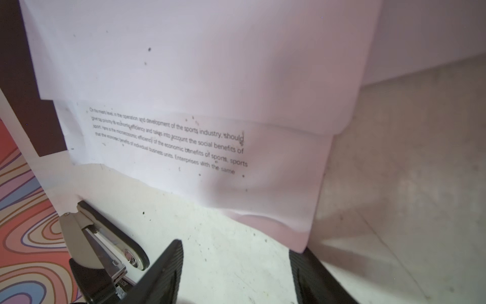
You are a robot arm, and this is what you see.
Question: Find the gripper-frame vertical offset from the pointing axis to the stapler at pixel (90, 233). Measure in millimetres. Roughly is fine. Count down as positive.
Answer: 121

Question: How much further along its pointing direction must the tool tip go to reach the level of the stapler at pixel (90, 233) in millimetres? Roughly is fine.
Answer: 109

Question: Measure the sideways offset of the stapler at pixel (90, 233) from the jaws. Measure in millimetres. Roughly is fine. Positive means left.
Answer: 205

